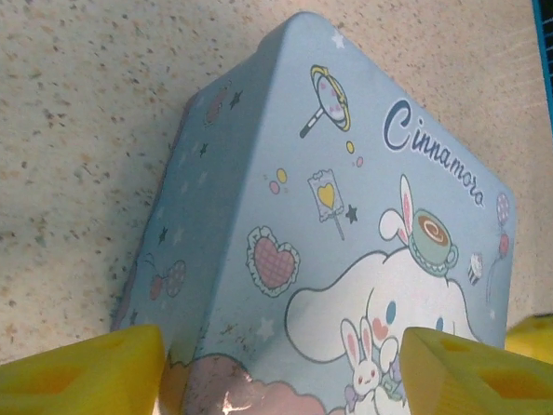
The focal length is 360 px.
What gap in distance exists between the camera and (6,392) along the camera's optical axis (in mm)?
61

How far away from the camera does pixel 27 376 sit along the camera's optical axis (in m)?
0.07

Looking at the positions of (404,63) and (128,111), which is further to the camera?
(404,63)

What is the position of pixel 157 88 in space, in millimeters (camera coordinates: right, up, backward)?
(-52, 52, -158)

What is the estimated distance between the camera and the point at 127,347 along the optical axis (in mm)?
76

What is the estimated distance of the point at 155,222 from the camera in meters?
0.14

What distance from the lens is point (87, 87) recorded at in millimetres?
141

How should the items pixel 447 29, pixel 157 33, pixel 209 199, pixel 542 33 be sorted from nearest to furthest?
pixel 209 199 → pixel 157 33 → pixel 447 29 → pixel 542 33

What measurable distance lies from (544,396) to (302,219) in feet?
0.21

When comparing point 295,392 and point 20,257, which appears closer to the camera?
point 295,392

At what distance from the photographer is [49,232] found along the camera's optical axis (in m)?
0.13

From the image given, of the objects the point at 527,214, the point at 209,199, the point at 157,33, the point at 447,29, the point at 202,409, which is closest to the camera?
the point at 202,409

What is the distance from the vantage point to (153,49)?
0.518 ft

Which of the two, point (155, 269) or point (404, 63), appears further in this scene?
point (404, 63)

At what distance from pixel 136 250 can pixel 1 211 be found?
48 mm

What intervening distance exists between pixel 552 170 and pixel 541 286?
0.16 m

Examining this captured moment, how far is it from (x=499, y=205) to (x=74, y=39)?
20.9cm

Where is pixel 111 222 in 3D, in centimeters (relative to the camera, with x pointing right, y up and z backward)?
(-6.6, -0.6, -14.3)

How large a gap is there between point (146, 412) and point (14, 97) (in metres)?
0.12

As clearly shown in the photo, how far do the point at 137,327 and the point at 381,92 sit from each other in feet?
0.36

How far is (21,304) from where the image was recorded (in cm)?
12.4

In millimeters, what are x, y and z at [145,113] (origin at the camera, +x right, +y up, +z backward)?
(-56, 40, -154)

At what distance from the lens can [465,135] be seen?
0.33m
